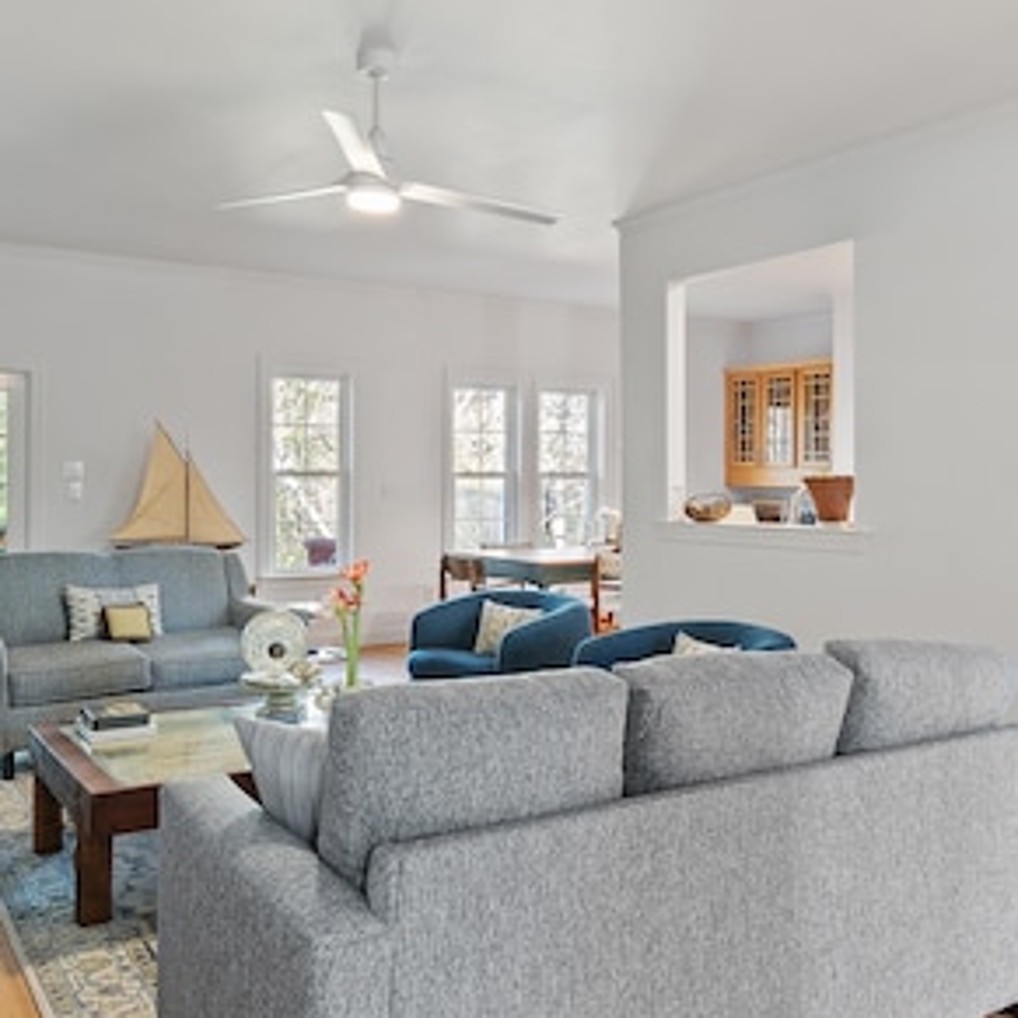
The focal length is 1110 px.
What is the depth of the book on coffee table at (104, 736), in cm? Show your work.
Edges: (62, 732), (158, 732)
Real span ≈ 31.8 cm
Apparent span = 158 − 62 = 96 px
Distance = focal length × real span ÷ apparent span = 1110 × 31.8 ÷ 96 = 367.7 cm
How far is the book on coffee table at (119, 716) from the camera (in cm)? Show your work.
Edges: (78, 719), (152, 712)
Real span ≈ 25.5 cm
Apparent span = √((152 − 78)² + (719 − 712)²) = 74 px
Distance = focal length × real span ÷ apparent span = 1110 × 25.5 ÷ 74 = 382.5 cm
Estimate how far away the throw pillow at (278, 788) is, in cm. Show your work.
Edges: (310, 724), (310, 845)
Real span ≈ 21.5 cm
Apparent span = 845 − 724 = 121 px
Distance = focal length × real span ÷ apparent span = 1110 × 21.5 ÷ 121 = 197.2 cm
